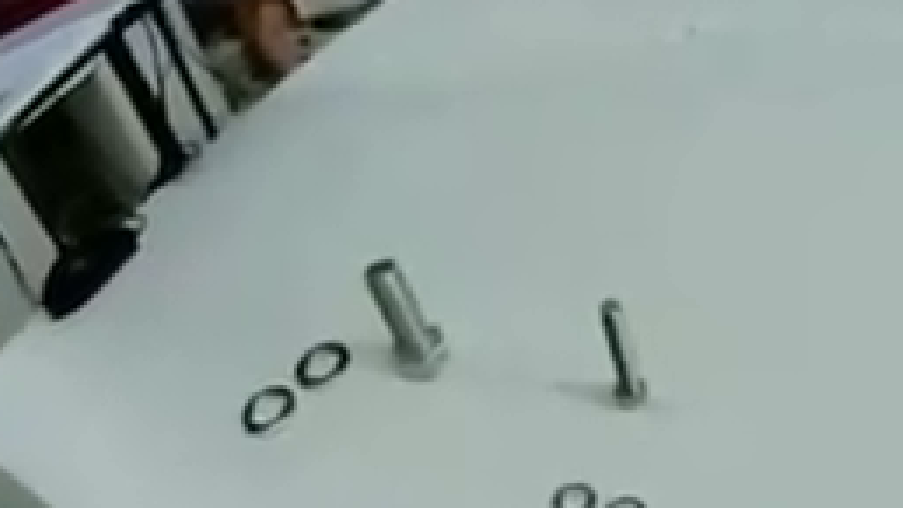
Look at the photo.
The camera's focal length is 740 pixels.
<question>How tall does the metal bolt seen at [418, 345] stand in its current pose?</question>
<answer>The metal bolt seen at [418, 345] stands 2.5 in high.</answer>
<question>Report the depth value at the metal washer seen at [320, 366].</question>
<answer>The metal washer seen at [320, 366] has a depth from the camera of 16.7 in.</answer>
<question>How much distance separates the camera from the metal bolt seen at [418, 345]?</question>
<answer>The metal bolt seen at [418, 345] sits 15.2 in from the camera.</answer>
